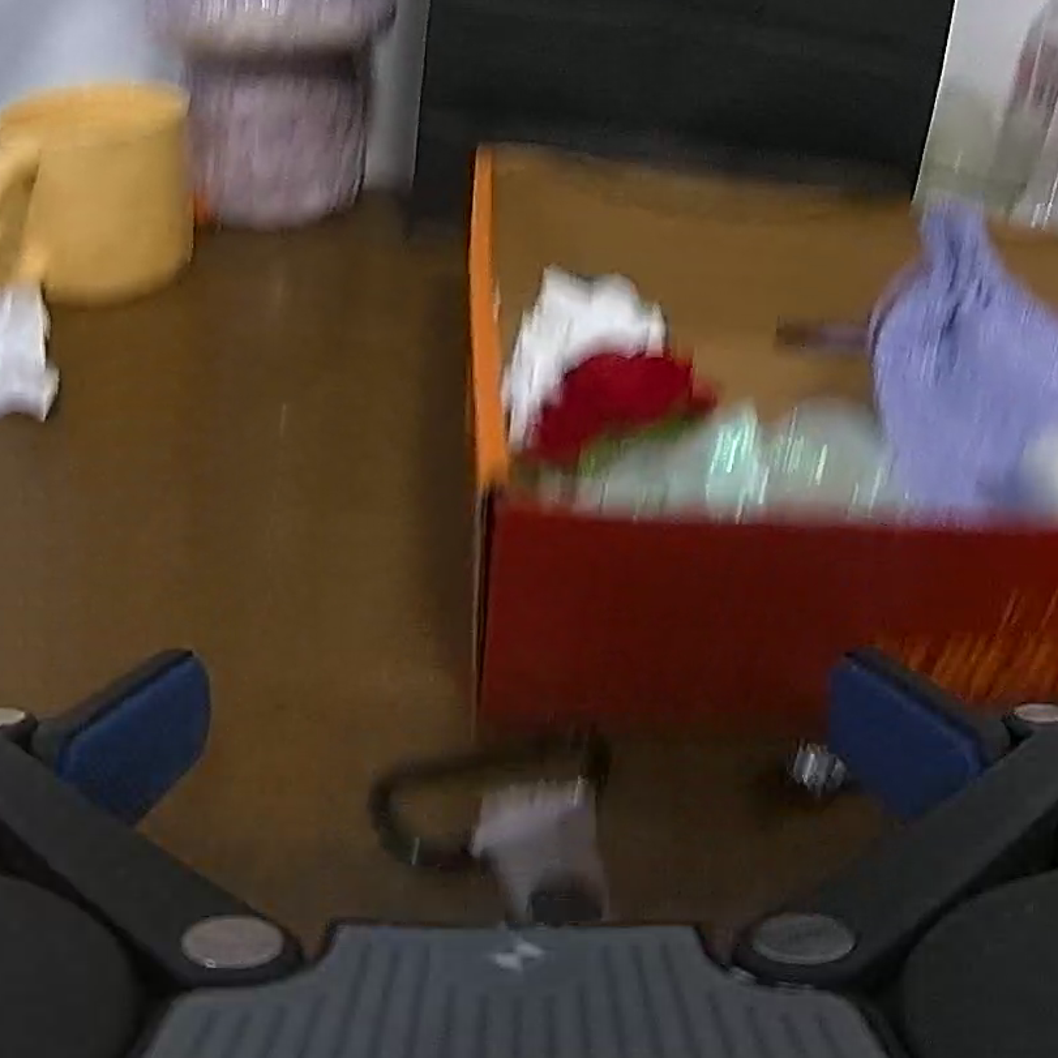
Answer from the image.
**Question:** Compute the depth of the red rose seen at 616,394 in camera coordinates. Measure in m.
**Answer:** I'd say 0.278 m.

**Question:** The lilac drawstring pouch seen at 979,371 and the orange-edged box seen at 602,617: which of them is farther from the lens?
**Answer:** The more distant is the lilac drawstring pouch.

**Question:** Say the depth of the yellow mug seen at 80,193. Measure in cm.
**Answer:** The yellow mug seen at 80,193 sits about 37.6 cm away.

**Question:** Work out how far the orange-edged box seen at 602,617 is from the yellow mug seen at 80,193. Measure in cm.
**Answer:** About 30.3 cm apart.

